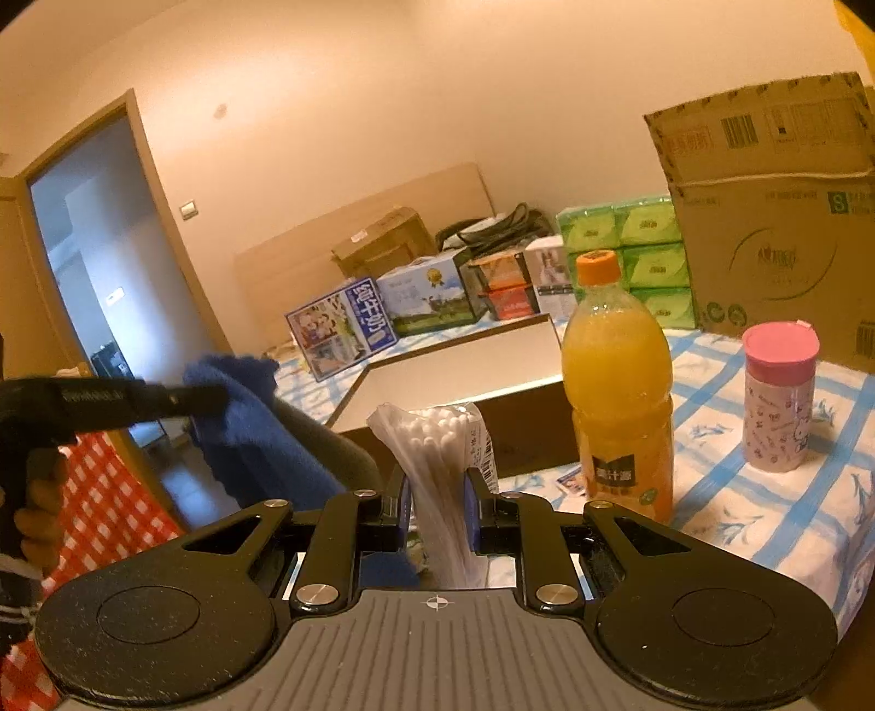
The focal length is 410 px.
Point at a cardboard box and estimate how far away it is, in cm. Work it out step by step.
Pixel: (424, 295)
Opposite edges: (420, 257), (440, 328)
Size in pixels = √((440 - 420)² + (328 - 257)²) = 74 px
Physical size ≈ 21.7 cm
Depth = focal length · physical size / size in pixels = 410 · 21.7 / 74 = 120.2 cm
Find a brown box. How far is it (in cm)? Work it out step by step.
Pixel: (399, 238)
Opposite edges: (344, 274), (424, 226)
Size in pixels = √((424 - 344)² + (274 - 226)²) = 93 px
Physical size ≈ 42.1 cm
Depth = focal length · physical size / size in pixels = 410 · 42.1 / 93 = 185.6 cm
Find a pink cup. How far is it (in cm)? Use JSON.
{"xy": [782, 351], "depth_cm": 28.4}
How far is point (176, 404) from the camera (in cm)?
19.1
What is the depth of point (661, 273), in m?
0.66
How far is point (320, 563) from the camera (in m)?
0.07
